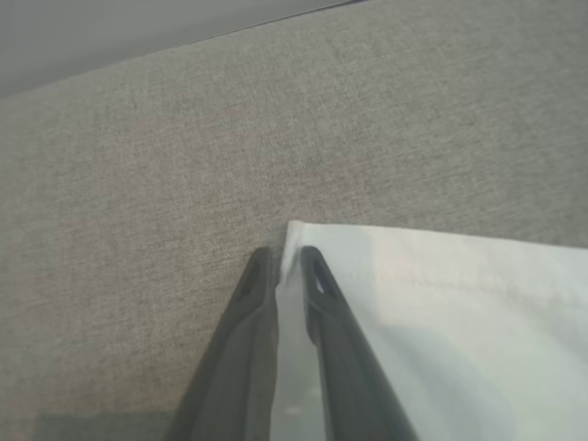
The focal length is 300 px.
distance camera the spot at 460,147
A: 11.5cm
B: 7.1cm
A

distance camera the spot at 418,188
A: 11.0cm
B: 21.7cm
A

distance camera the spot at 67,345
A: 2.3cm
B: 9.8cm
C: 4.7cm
B

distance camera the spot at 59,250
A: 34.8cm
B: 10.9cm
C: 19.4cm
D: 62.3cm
B

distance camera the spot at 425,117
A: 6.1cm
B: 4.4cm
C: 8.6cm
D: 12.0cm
D

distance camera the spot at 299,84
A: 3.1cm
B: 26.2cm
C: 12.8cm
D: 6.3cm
C

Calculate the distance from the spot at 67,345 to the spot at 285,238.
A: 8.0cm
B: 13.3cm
A

